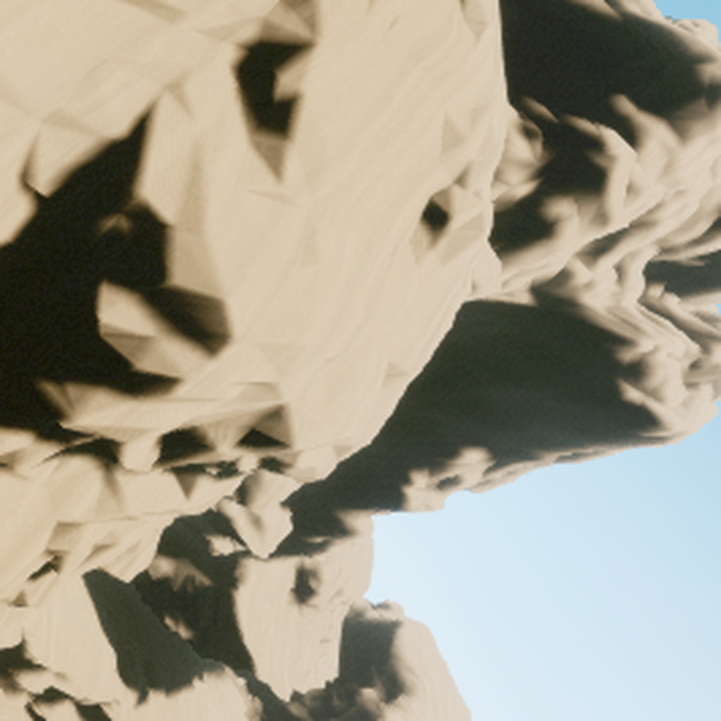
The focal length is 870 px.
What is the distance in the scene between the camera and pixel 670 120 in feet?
110

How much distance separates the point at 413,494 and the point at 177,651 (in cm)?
1874

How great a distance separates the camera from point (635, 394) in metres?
41.1

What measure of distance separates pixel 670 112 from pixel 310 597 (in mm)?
36427

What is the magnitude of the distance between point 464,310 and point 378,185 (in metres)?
24.4

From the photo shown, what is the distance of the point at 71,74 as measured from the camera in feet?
27.2

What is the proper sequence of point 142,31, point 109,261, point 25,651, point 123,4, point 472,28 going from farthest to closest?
1. point 25,651
2. point 472,28
3. point 109,261
4. point 142,31
5. point 123,4

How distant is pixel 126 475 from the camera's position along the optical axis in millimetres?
13418

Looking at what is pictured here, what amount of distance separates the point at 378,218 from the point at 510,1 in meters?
20.5

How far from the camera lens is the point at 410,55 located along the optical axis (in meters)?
12.9

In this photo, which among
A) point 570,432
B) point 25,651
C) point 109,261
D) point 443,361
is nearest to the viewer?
point 109,261

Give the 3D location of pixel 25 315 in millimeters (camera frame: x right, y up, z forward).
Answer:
(-4076, 493, 10263)

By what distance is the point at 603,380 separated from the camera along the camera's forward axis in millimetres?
40882

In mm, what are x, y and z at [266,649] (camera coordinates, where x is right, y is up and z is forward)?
(-5532, -15077, 51794)

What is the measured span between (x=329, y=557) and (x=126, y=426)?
161 ft

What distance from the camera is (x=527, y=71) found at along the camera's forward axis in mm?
30915

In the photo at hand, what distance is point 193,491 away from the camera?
1491cm

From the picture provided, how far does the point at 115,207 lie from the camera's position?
996 cm

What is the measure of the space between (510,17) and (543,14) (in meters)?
1.08

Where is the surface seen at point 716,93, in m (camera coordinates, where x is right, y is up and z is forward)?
(12.74, 9.92, 33.64)

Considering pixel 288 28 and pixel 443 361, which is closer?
pixel 288 28

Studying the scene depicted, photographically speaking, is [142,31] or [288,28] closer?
[142,31]

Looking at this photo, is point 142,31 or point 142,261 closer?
point 142,31
